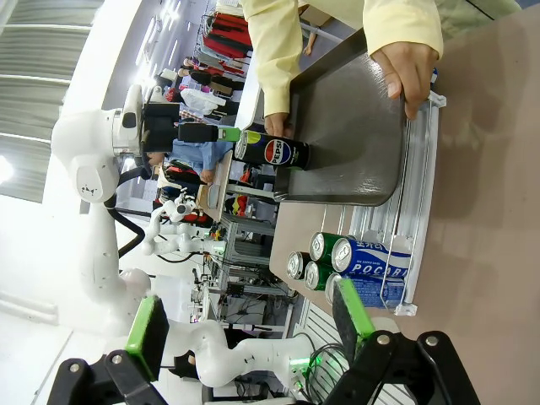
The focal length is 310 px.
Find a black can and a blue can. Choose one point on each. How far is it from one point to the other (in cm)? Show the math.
Black can: pixel (256, 148), depth ≈ 54.2 cm
Blue can: pixel (355, 257), depth ≈ 43.3 cm
Difference in the image plane ≈ 23.3 cm
Depth difference = 54.2 - 43.3 = 10.9 cm
Distance = √(difference in the image plane² + depth difference²) = √(23.3² + 10.9²) = 25.7 cm
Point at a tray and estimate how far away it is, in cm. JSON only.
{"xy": [343, 114], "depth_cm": 49.9}
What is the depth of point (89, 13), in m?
2.952
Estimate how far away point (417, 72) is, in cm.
31.4
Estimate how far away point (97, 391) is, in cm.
8.0
